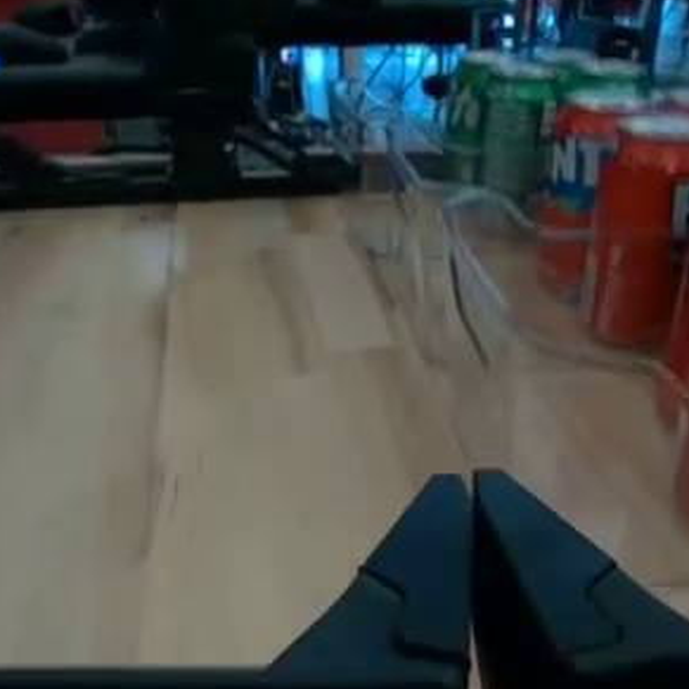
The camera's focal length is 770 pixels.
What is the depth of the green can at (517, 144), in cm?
54.8
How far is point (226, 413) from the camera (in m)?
0.394
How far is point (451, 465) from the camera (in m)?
0.356
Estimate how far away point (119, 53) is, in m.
1.011
